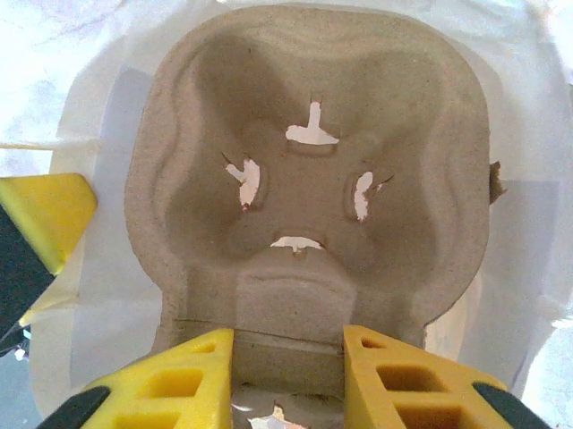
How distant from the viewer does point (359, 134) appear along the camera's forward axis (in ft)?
0.471

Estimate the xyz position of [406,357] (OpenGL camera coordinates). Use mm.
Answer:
(26, -29, -72)

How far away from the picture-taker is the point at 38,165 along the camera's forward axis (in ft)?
1.429

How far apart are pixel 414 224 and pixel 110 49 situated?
1.414ft

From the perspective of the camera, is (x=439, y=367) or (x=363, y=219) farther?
(x=363, y=219)

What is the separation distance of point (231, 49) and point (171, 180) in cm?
4.9

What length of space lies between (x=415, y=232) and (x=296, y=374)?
0.057 metres

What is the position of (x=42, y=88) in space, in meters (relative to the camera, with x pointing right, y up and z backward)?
(-0.297, 0.158, -0.431)

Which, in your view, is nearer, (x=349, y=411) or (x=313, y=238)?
(x=349, y=411)

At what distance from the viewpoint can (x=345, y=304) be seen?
0.308ft

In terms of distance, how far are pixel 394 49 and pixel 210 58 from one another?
0.197 feet

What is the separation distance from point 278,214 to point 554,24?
0.991 feet

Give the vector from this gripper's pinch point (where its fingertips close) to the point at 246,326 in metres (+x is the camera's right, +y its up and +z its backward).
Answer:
(-0.011, 0.005, -0.002)

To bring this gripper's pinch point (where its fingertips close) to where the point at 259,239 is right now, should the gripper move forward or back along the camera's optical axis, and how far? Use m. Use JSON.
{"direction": "forward", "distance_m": 0.046}

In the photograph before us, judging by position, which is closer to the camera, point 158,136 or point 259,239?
point 158,136

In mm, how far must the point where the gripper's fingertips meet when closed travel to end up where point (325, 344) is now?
10

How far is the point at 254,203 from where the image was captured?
144mm

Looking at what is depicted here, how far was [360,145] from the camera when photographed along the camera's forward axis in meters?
0.145

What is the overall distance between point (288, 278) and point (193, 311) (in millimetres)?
28

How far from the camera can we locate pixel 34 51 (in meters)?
0.432

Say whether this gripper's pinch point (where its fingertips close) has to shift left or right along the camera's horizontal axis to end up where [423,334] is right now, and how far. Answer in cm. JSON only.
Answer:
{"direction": "right", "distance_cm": 3.6}

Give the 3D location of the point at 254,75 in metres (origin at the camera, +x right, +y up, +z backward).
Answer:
(-0.010, 0.051, -0.127)

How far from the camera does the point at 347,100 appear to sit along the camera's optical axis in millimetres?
133

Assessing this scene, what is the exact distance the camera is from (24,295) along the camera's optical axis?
0.109 metres

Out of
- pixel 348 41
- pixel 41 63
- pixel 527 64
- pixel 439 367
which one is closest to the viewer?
pixel 439 367

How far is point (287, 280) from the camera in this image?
9.5 cm

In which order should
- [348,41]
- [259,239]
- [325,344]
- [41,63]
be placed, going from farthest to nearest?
[41,63]
[259,239]
[348,41]
[325,344]
